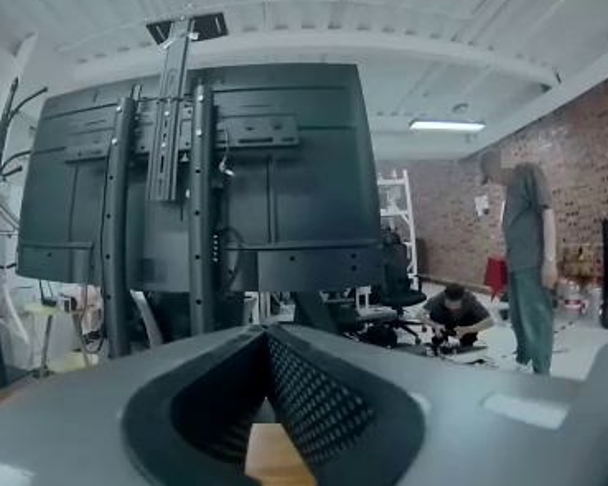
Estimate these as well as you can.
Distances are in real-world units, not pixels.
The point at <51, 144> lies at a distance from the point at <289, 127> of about 2.6 feet.
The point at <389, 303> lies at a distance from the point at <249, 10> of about 9.7 feet.
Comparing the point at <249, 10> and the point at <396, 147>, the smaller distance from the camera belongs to the point at <249, 10>.
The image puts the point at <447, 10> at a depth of 4.7 feet.
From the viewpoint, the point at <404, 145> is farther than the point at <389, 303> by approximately 3.7 feet.
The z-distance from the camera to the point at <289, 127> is 1.7 feet.
